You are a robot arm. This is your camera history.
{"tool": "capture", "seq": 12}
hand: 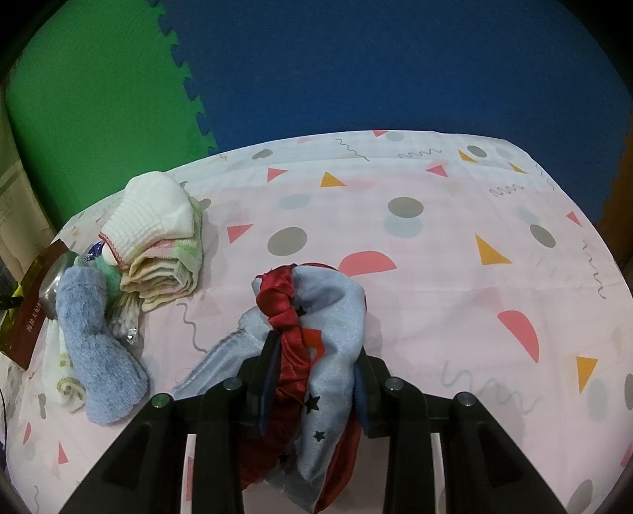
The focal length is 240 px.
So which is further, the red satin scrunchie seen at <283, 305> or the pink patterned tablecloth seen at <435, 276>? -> the pink patterned tablecloth
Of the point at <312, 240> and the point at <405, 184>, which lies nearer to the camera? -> the point at <312, 240>
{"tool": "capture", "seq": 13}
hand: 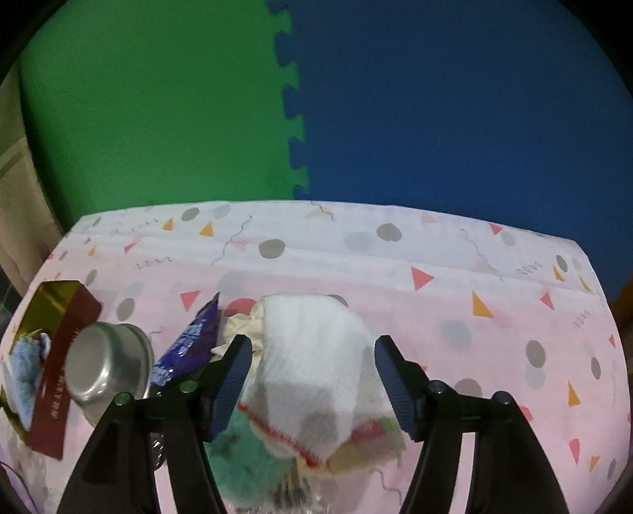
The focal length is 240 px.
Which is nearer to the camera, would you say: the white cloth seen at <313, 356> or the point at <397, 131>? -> the white cloth seen at <313, 356>
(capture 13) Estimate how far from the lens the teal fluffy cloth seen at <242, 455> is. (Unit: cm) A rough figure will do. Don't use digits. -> eleven centimetres
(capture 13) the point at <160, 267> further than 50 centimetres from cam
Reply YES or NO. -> NO
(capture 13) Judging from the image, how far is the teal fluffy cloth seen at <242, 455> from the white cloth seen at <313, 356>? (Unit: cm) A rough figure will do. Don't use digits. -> eight centimetres
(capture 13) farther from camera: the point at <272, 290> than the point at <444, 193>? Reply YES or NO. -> NO
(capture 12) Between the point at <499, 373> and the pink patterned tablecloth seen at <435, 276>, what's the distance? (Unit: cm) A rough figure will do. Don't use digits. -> seven centimetres
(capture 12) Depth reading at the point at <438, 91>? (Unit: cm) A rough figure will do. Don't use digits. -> twenty-five centimetres
